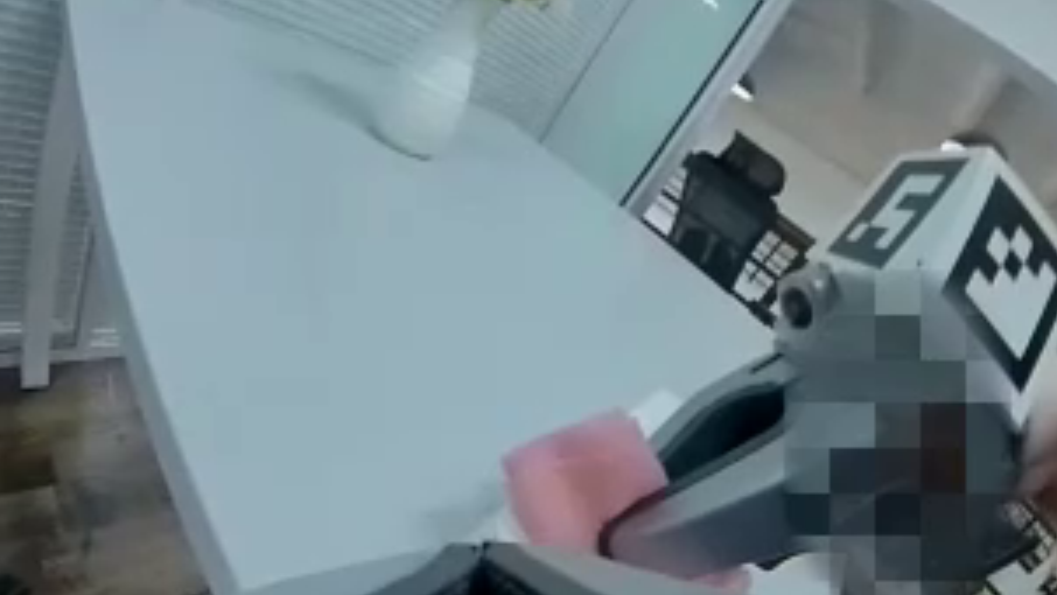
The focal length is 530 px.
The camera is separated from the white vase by 57.2 cm.
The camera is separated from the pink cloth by 17.6 cm.
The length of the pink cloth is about 5.5 cm.
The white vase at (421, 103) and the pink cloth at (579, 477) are 49.4 cm apart.
